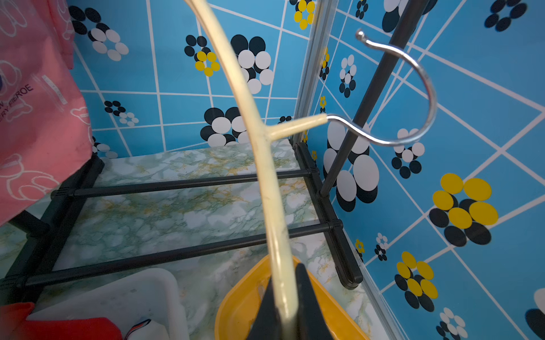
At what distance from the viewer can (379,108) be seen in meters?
0.375

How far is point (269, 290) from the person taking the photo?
7.2 cm

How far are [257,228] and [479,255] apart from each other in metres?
0.377

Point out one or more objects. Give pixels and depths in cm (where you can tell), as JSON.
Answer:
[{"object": "red-trimmed garment", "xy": [67, 326]}, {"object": "white basket", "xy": [153, 282], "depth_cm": 27.0}, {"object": "yellow tub", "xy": [236, 305], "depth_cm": 32.7}, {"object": "cream hanger", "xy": [262, 146]}]

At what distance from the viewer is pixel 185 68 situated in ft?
1.471

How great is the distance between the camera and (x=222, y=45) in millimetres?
77

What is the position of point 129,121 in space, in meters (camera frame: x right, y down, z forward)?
(-0.391, -0.106, 0.481)

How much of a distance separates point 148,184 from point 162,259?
7.12 inches

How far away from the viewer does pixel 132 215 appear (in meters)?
0.416

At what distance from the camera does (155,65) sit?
424 mm

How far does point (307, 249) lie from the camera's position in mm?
436

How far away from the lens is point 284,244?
66 millimetres

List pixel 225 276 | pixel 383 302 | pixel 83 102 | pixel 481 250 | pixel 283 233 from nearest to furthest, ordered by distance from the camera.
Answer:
pixel 283 233
pixel 481 250
pixel 83 102
pixel 225 276
pixel 383 302

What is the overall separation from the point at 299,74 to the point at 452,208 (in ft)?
1.534

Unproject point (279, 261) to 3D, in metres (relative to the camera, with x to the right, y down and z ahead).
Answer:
(-0.001, 0.030, 0.065)

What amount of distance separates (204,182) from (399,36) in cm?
46.4

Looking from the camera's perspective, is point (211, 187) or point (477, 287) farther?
point (211, 187)

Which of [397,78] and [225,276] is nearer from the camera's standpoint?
[397,78]
